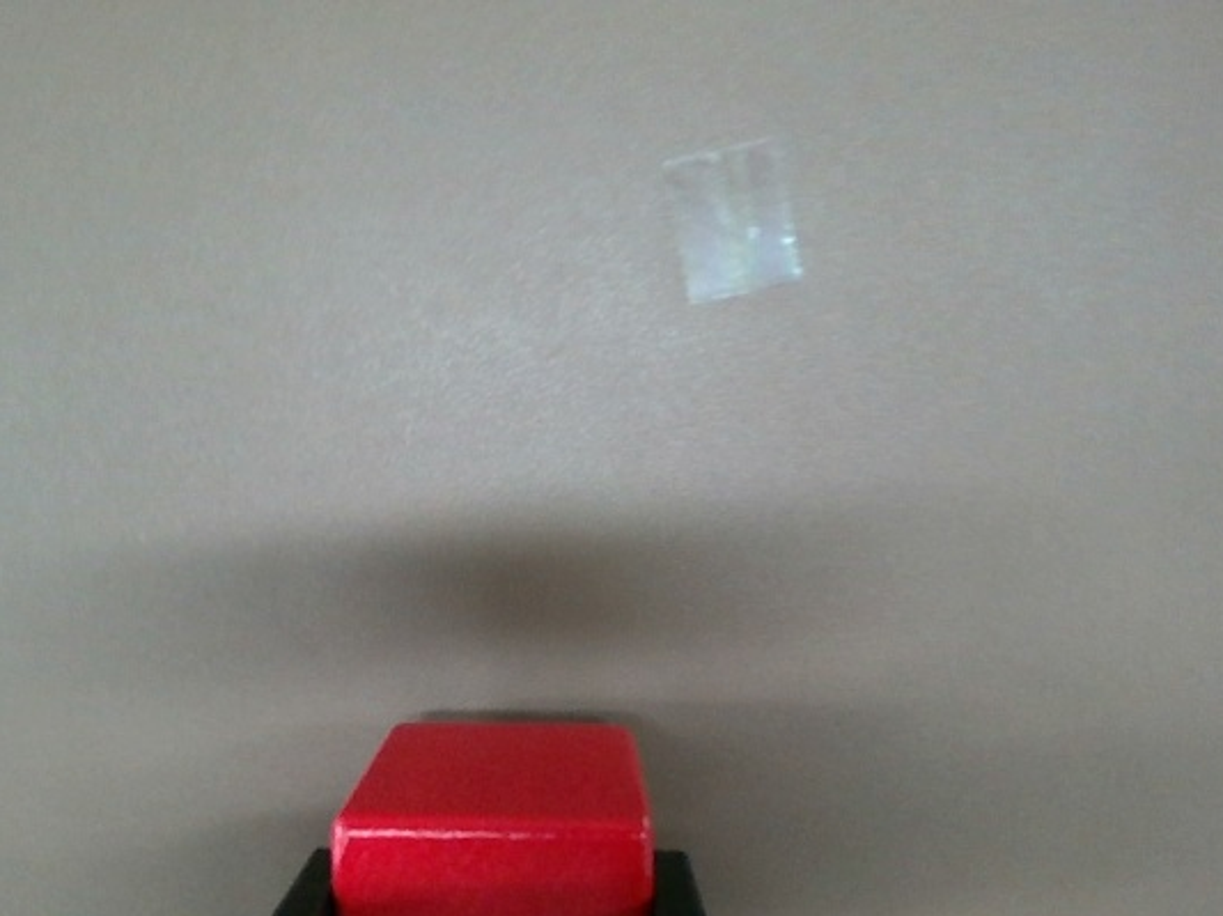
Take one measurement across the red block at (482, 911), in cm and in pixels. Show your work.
Real span ≈ 4.7 cm
Endpoints: (340, 911), (648, 911)
Apparent span = 648 − 340 = 308 px
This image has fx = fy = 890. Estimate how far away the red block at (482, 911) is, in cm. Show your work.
Depth = focal length × real span / apparent span = 890 × 4.7 / 308 = 13.6 cm
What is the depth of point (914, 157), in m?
0.178
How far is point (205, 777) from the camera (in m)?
0.194
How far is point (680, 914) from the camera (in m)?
0.134
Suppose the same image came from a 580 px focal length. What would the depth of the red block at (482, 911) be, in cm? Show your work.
Depth = focal length × real span / apparent span = 580 × 4.7 / 308 = 8.9 cm
